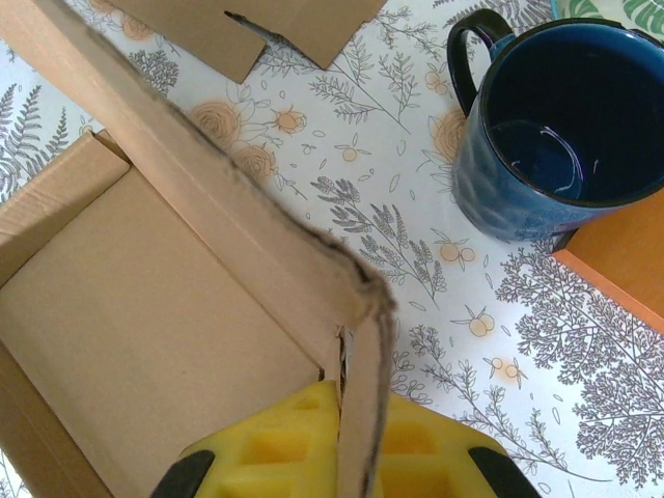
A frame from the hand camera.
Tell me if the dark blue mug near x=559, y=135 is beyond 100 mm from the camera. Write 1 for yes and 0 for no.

1

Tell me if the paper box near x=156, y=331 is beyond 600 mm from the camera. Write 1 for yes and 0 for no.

0

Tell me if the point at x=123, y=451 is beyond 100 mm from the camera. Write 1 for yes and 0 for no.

1

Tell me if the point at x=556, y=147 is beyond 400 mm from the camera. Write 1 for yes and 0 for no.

0

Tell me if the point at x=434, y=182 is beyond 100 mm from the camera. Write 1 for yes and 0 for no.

1

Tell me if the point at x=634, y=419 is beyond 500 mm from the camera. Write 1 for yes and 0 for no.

0

